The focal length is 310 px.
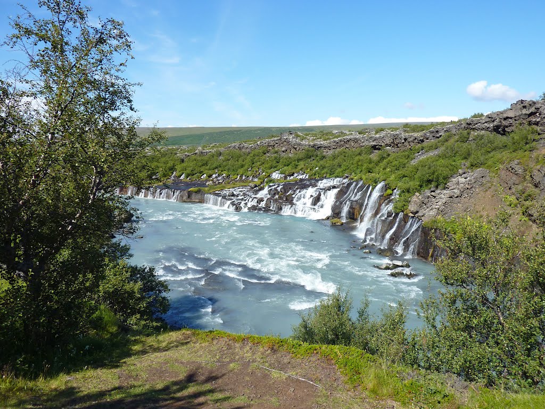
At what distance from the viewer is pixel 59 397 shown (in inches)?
285

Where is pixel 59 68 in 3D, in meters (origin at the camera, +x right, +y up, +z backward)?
(-5.47, 3.47, -8.06)

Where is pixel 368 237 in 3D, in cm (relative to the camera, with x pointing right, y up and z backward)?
(983, -335, -3216)

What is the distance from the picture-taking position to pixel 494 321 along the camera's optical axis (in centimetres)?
889

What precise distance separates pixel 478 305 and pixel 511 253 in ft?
6.33

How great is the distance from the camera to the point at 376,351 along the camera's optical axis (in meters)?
11.1

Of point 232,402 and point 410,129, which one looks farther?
point 410,129

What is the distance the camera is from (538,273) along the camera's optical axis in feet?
29.8

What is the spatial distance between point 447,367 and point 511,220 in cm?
1985

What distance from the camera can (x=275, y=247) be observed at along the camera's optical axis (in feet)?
99.3

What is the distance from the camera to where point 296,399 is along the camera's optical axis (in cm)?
812

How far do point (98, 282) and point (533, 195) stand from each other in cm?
2855

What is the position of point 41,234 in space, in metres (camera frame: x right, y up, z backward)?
(-6.02, -0.78, -8.19)

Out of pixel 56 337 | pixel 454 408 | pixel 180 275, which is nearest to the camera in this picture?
pixel 454 408

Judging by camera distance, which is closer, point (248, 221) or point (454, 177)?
point (454, 177)

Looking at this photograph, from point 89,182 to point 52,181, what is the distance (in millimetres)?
1222

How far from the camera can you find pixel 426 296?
65.3ft

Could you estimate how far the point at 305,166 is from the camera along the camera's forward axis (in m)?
63.0

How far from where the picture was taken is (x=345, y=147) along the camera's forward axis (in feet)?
217

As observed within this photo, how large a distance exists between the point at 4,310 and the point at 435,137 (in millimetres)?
53949

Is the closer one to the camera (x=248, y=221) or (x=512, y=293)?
(x=512, y=293)

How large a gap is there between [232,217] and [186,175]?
36152 mm

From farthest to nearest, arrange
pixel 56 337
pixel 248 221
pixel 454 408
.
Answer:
pixel 248 221, pixel 56 337, pixel 454 408
